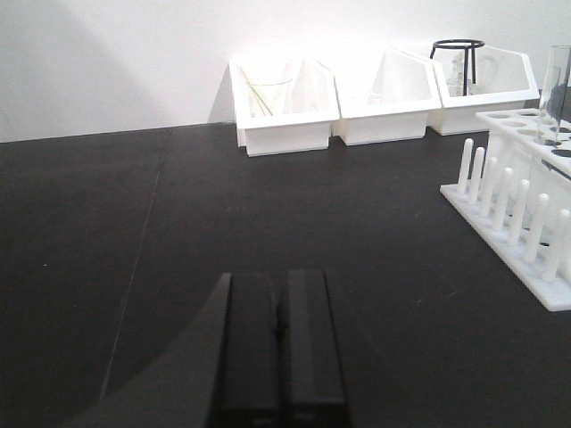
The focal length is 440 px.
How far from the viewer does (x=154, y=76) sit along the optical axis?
0.831 meters

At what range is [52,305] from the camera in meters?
0.400

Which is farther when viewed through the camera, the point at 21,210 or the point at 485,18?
the point at 485,18

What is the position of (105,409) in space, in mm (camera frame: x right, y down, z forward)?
(-24, 31, 64)

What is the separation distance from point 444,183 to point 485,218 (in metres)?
0.107

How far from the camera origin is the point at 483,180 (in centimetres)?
48.8

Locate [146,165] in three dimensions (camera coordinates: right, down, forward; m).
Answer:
(-0.202, -0.045, 0.696)

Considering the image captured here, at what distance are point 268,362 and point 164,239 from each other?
425 millimetres

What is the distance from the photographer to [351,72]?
867mm

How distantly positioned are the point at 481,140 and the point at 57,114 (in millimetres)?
752

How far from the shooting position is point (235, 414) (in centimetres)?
7.3

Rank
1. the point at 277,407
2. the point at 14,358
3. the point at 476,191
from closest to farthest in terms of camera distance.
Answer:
the point at 277,407
the point at 14,358
the point at 476,191

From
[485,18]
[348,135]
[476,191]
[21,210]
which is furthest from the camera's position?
[485,18]

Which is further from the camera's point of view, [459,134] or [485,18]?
[485,18]

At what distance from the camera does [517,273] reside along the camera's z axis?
39.4cm

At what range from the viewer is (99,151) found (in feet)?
2.520

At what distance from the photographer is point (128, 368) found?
330 mm

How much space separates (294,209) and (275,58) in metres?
0.411

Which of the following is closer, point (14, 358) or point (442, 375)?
point (442, 375)

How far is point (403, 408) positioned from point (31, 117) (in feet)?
3.023

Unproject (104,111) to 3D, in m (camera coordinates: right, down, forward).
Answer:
(-0.326, -0.157, 0.849)

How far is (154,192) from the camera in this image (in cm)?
60.2

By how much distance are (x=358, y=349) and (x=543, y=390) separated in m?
0.280
